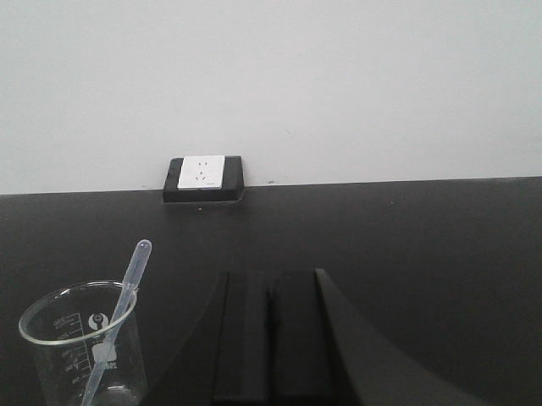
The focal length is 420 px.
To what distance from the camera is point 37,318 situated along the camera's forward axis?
0.998 ft

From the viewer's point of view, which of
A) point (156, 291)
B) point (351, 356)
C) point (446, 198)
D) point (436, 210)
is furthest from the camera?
point (446, 198)

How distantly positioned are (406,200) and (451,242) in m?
0.171

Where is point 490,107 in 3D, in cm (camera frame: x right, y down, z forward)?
(42.2, -15.8, 80.3)

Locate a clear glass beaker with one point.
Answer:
[80, 347]

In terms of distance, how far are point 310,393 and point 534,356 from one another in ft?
1.267

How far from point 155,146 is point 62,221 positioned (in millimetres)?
231

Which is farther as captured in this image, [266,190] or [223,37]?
[266,190]

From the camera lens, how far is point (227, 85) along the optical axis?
819mm

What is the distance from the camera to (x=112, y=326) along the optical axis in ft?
0.948

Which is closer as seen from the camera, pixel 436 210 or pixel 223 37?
pixel 436 210

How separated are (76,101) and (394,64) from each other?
628 mm

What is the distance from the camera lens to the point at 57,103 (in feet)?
2.794

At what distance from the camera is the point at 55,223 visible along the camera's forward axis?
0.737 m

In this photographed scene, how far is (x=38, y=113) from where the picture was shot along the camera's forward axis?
0.861 metres

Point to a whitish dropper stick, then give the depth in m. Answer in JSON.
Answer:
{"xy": [134, 272], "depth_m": 0.329}

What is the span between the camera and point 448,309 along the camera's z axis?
44.1 centimetres

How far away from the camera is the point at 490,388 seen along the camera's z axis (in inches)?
13.27

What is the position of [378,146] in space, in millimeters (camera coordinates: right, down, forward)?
(219, -87, 840)
